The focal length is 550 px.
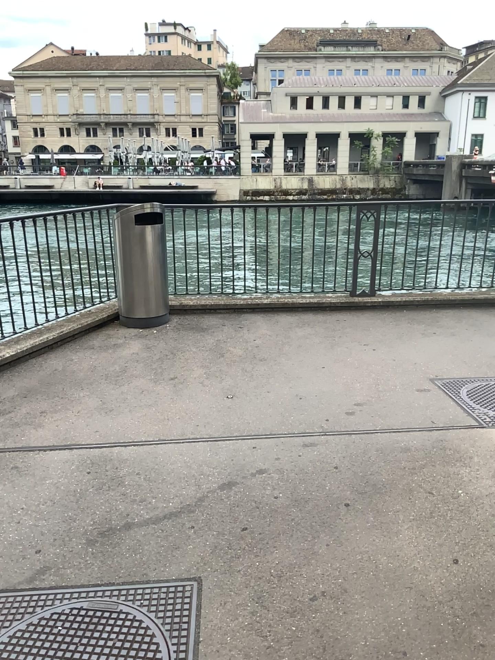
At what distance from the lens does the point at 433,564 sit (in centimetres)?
213

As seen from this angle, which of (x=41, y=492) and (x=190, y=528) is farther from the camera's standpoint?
(x=41, y=492)

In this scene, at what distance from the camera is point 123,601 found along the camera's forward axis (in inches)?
80.0

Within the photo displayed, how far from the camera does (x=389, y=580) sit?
2.06 meters

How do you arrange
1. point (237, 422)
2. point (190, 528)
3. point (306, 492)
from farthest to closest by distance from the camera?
point (237, 422) → point (306, 492) → point (190, 528)

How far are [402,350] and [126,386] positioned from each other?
2.23m

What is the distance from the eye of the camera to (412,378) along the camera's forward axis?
3922mm

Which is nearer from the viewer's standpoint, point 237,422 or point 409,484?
point 409,484

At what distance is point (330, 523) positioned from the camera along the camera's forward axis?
238cm

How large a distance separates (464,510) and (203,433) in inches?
57.6

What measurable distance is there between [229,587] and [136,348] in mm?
2896

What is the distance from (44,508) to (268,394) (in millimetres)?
1655

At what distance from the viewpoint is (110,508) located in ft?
8.36

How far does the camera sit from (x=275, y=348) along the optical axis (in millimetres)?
4652

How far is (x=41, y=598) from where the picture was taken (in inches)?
81.1

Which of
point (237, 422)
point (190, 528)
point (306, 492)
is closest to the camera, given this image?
point (190, 528)

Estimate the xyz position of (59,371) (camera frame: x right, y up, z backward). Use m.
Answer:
(-1.43, -0.37, -4.18)

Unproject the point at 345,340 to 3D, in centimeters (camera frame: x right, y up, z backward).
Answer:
(87, -15, -479)

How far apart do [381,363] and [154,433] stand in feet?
6.27

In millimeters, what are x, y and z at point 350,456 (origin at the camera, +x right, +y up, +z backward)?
(555, -712, -2912)

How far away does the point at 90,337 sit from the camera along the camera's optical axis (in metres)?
4.96

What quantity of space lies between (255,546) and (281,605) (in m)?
0.32
